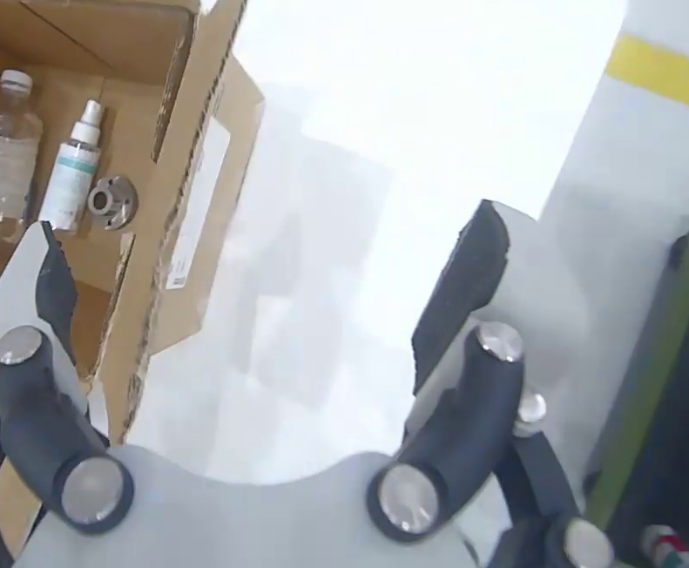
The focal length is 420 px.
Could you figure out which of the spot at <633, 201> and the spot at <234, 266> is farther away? the spot at <633, 201>
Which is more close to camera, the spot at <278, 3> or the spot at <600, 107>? the spot at <278, 3>
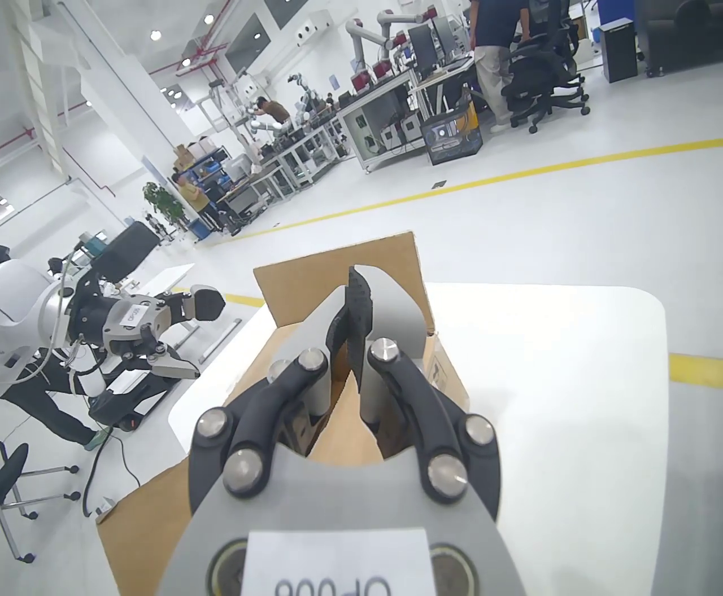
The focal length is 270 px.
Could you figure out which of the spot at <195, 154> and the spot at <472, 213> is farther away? the spot at <195, 154>
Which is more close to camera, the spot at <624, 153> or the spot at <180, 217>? the spot at <624, 153>
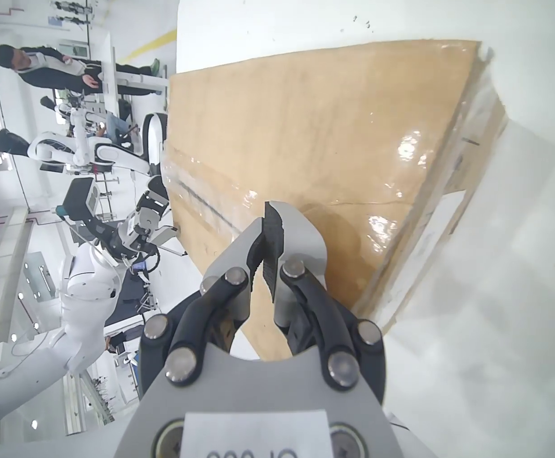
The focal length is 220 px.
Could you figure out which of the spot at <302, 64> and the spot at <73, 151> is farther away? the spot at <73, 151>
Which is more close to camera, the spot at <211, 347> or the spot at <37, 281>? the spot at <211, 347>
